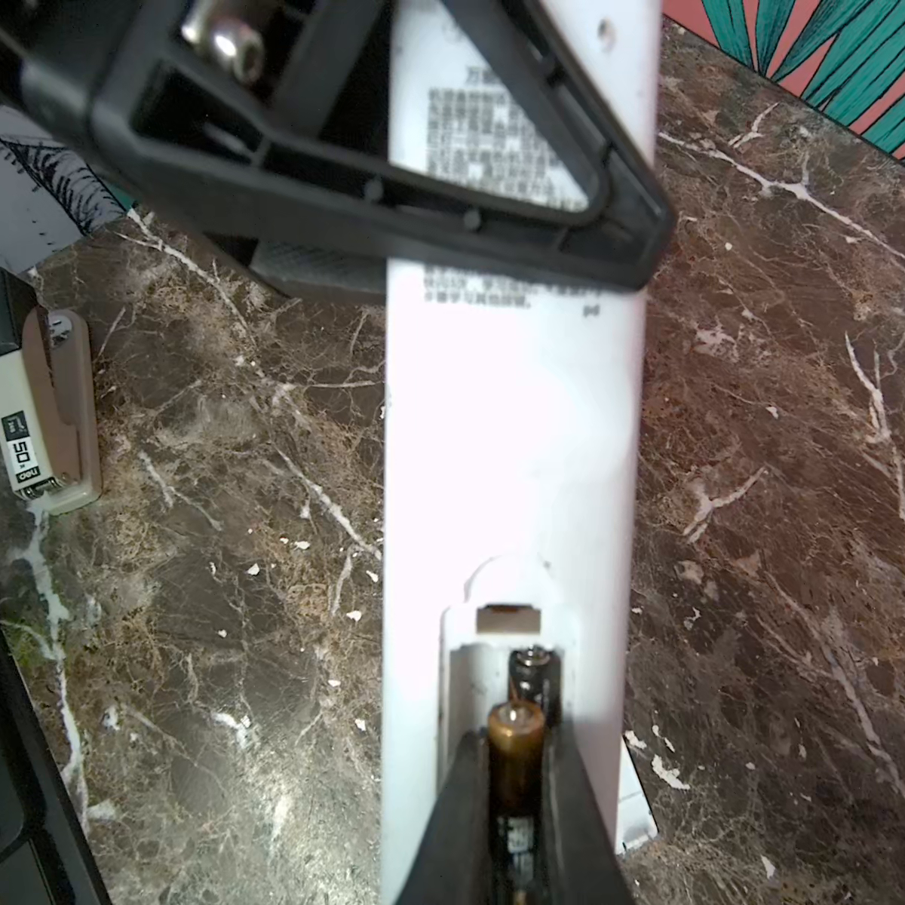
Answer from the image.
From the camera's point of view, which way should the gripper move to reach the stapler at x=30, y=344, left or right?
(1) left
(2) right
(1)
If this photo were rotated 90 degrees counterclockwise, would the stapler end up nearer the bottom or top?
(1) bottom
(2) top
(1)
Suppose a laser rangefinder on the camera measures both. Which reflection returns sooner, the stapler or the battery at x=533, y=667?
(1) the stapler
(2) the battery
(2)
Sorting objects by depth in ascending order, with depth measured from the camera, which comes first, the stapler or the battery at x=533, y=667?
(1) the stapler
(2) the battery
(2)
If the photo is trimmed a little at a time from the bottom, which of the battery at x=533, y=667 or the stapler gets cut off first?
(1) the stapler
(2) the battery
(2)
